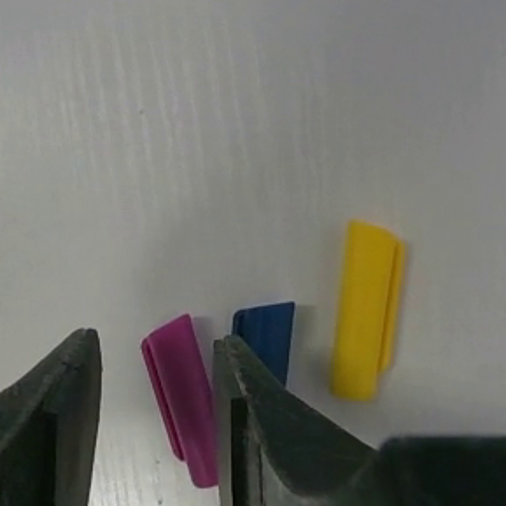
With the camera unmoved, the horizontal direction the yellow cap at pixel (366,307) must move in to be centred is left.
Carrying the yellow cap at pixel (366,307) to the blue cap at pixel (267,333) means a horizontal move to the left in the frame.
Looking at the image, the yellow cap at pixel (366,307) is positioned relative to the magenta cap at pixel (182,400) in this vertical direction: up.
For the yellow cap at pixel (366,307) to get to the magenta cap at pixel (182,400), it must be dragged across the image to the left.
